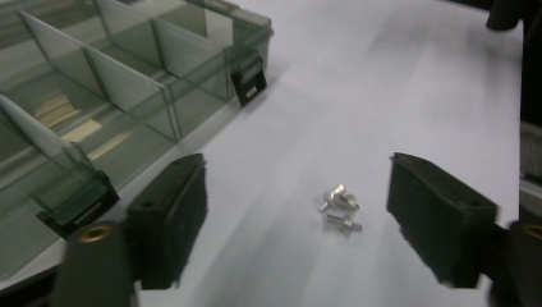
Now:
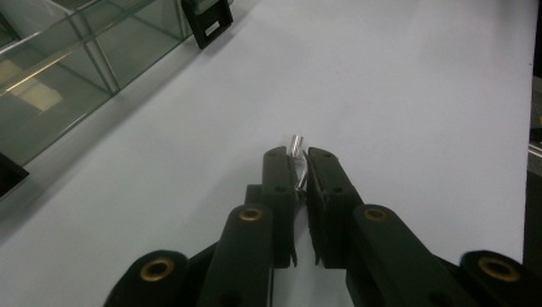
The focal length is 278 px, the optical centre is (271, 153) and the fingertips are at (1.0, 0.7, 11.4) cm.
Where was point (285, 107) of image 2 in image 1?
[312, 153]
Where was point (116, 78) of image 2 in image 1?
[182, 131]
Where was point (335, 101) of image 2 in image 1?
[353, 149]
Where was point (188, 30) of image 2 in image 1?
[233, 93]
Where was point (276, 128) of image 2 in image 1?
[306, 170]
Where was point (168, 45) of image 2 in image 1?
[215, 105]
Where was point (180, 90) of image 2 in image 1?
[226, 139]
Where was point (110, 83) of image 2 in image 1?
[177, 135]
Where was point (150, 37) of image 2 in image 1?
[206, 100]
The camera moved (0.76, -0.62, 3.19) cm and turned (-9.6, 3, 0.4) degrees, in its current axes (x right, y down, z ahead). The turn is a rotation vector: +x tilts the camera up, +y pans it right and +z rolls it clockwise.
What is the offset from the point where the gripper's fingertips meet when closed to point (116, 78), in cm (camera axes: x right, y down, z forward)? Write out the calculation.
Match in image 1: (182, 131)
Lens distortion: small
With the camera's turn undone = (182, 131) rotated by (9.6, -3, -0.4) degrees = (163, 83)
Disparity in x = 163 - 116 = 47 px
Pixels from centre = 163 - 271 = -108 px
Depth = (focal length * move right - pixels from centre * move ahead) / disparity = (278 * 0.76 - (-108) * 3.19) / 47 = (211.28 - (-344.52)) / 47 = 555.8 / 47 = 11.8 cm
Right of the camera = (x - centre x) * depth / focal length = (116 - 271) * 11.8 / 278 = -6.6 cm
Down from the camera = (y - centre y) * depth / focal length = (78 - 153) * 11.8 / 278 = -3.2 cm
From the fingertips = (right, down, depth) - fingertips = (-6.6, -3.2, 11.8) - (1.0, 0.7, 11.4) = (-7.6, -3.9, 0.4) cm
Between the fingers? no
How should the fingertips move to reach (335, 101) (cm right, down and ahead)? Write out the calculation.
Match in image 1: (353, 149)
Lens distortion: small
With the camera's turn undone = (353, 149) rotated by (9.6, -3, -0.4) degrees = (338, 102)
Disparity in x = 338 - 335 = 3 px, too small to triangulate
Estimated depth: about 14.3 cm
Right of the camera = (x - centre x) * depth / focal length = (335 - 271) * 14.3 / 278 = 3.3 cm
Down from the camera = (y - centre y) * depth / focal length = (101 - 153) * 14.3 / 278 = -2.7 cm
From the fingertips = (right, down, depth) - fingertips = (3.3, -2.7, 14.3) - (1.0, 0.7, 11.4) = (2.3, -3.4, 2.9) cm
Between the fingers? no
